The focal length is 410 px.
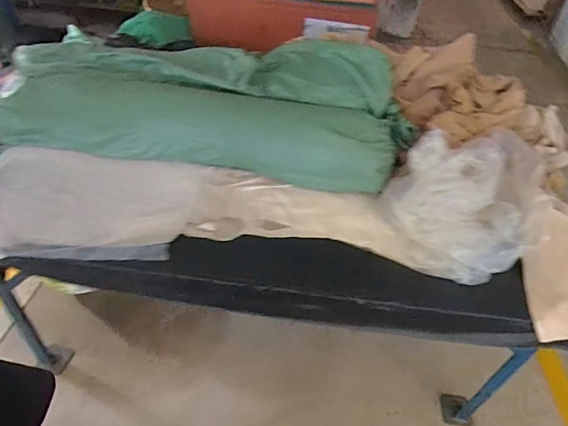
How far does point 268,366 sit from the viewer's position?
1680 mm

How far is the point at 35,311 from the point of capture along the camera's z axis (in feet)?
5.47

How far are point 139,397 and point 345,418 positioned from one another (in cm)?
79.1

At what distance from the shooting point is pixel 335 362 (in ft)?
5.61

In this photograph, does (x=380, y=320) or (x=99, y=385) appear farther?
(x=99, y=385)

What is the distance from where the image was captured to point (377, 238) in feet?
3.44

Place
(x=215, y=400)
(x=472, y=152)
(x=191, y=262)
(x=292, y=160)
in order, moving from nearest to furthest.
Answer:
(x=191, y=262)
(x=472, y=152)
(x=292, y=160)
(x=215, y=400)

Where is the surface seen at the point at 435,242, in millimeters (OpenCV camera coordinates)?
(371, 73, 1003)

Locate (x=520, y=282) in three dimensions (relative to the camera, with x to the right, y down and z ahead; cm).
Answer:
(55.6, 16.4, 95.9)

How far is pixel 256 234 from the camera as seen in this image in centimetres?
106.3

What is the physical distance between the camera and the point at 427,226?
1009 mm

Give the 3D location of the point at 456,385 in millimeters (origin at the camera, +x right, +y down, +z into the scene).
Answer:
(680, 681, 1616)

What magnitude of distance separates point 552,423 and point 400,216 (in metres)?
1.24

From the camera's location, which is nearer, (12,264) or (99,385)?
(12,264)

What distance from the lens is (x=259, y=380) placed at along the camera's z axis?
1.64m

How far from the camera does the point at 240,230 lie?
1.06 metres

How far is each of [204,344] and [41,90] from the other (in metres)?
1.09

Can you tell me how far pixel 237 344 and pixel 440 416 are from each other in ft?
2.78

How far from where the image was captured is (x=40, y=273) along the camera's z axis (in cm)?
100.4

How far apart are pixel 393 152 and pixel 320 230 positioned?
1.045 feet

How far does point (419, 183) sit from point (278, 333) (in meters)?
1.00

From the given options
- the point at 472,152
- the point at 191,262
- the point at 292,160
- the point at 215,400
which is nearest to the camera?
the point at 191,262

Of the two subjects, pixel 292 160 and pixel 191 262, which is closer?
pixel 191 262
